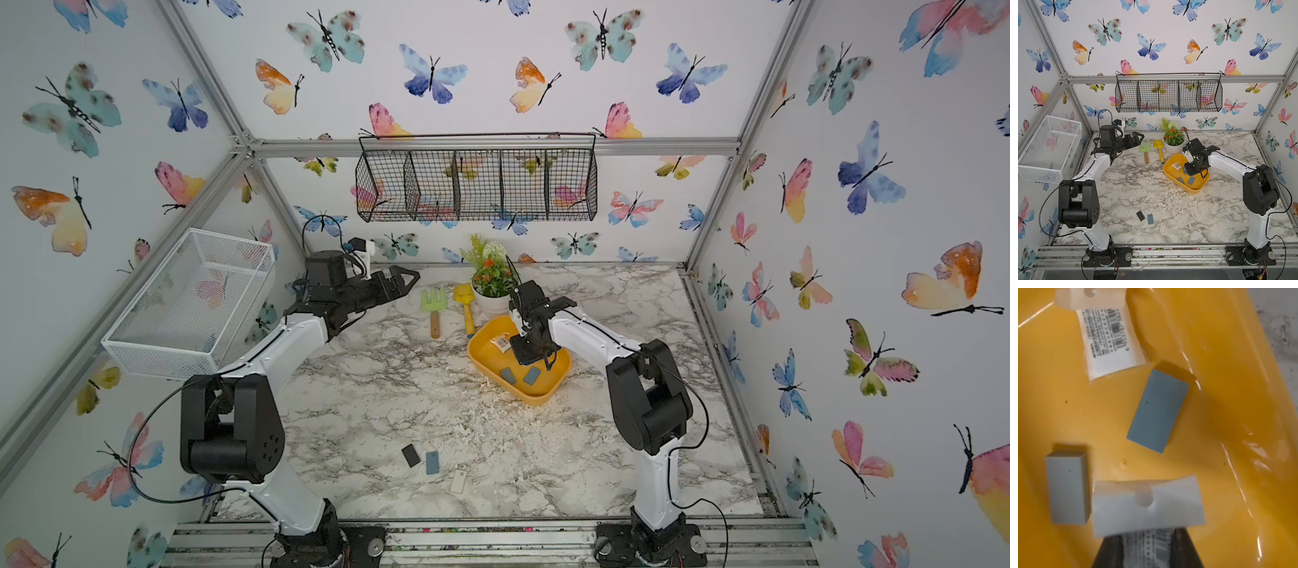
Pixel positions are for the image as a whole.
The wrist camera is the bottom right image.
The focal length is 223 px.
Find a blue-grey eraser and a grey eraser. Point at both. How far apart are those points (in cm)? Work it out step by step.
Blue-grey eraser: pixel (1157, 410), depth ≈ 13.8 cm
Grey eraser: pixel (1068, 489), depth ≈ 15.0 cm
Offset in the image plane ≈ 7.7 cm
Depth offset = 15.0 − 13.8 = 1.2 cm
Total distance = √(offset in the image plane² + depth offset²) = √(7.7² + 1.2²) = 7.8 cm
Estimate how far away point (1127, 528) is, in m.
0.09
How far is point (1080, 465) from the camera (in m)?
0.15
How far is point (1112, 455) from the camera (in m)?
0.15
